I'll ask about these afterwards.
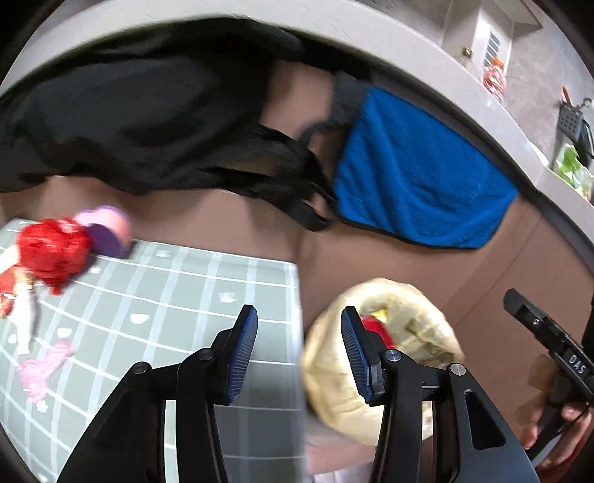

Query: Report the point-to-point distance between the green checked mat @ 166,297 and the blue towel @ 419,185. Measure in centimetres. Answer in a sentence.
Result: That's roughly 33.3 centimetres.
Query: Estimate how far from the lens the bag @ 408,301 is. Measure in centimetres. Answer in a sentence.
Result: I'd say 34.0 centimetres.
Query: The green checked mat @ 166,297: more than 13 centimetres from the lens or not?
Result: Yes.
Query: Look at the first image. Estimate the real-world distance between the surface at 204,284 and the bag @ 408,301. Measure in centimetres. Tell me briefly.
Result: About 30.9 centimetres.
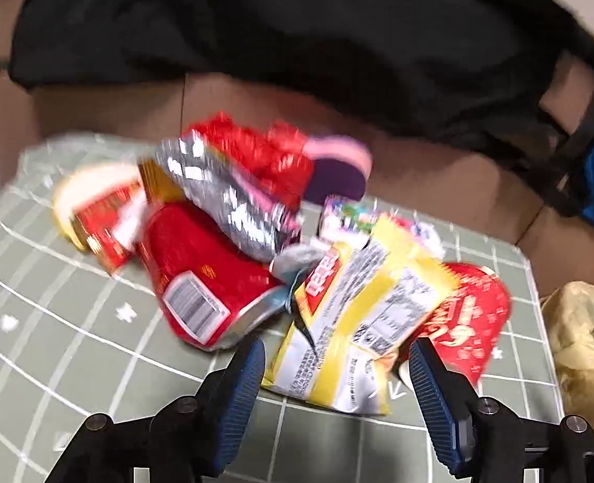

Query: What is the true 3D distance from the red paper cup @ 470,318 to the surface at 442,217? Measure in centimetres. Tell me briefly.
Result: ~20.1 centimetres
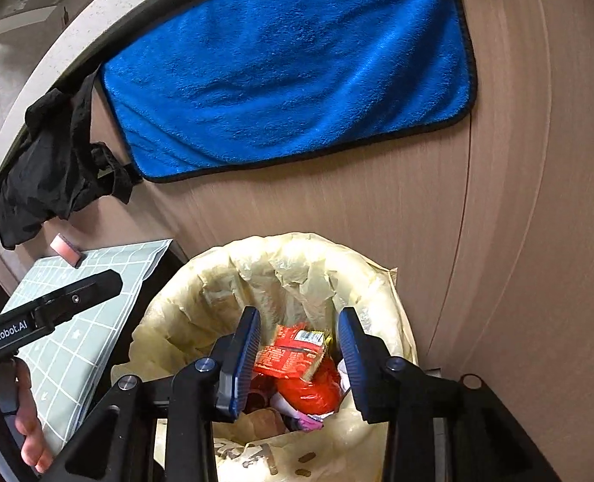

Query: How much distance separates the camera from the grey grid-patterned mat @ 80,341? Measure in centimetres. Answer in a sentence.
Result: The depth is 22.2 centimetres.
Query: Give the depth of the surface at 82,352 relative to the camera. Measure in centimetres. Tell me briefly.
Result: 20.7 centimetres, roughly.
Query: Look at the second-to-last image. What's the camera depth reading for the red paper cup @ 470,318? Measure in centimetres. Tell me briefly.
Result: 17.6 centimetres.
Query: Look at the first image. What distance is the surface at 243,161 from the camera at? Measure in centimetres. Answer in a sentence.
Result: The camera is 22.6 centimetres from the surface at 243,161.
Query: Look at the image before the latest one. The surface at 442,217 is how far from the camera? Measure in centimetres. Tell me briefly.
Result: Around 35.0 centimetres.
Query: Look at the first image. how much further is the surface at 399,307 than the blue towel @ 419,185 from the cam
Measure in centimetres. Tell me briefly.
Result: 9.1 centimetres behind.
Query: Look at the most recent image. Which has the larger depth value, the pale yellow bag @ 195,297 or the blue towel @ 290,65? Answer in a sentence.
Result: The farther one is the pale yellow bag.
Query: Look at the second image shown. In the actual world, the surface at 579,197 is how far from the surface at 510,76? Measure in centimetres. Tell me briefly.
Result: Roughly 15.9 centimetres.
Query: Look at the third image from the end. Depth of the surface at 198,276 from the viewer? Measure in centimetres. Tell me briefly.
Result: 26.1 centimetres.
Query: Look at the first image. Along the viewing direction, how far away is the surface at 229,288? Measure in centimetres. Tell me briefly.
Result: Maybe 26.2 centimetres.
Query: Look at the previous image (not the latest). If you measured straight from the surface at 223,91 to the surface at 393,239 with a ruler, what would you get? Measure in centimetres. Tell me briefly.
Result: 25.3 centimetres
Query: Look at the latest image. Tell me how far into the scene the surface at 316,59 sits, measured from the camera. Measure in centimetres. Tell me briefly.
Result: 17.4 centimetres or so.
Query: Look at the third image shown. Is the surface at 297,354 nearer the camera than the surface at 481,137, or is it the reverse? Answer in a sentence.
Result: The surface at 481,137 is closer.
